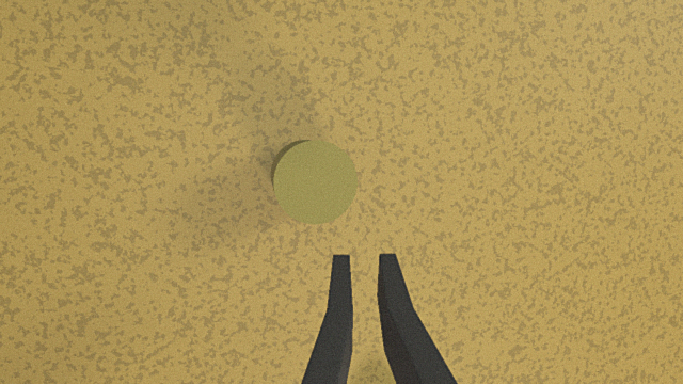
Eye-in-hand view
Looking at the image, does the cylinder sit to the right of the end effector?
No
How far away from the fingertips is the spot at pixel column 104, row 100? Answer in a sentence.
The fingertips are 0.157 metres from the spot at pixel column 104, row 100.
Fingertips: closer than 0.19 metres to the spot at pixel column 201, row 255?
Yes
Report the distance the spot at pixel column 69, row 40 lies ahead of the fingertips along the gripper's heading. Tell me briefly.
Approx. 0.110 metres.
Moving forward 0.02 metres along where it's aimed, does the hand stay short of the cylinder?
Yes
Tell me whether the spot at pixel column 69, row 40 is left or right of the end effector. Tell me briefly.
From what I can see, left.
